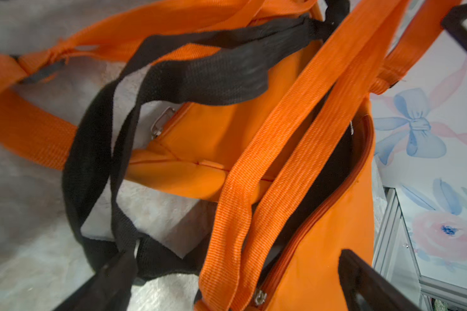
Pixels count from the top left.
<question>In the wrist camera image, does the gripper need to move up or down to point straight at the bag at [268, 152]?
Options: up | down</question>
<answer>up</answer>
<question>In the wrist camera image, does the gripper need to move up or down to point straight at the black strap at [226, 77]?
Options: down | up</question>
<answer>up</answer>
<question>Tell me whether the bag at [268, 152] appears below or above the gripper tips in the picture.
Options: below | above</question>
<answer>above</answer>
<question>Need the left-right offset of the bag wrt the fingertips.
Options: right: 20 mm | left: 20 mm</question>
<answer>right: 20 mm</answer>
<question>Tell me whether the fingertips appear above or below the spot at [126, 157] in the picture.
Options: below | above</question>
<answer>below</answer>
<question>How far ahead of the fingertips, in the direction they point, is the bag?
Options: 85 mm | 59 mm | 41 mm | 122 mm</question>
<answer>59 mm</answer>
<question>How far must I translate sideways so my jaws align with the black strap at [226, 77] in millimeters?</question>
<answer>Left: 6 mm.</answer>
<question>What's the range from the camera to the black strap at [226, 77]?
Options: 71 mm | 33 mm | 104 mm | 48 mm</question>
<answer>104 mm</answer>
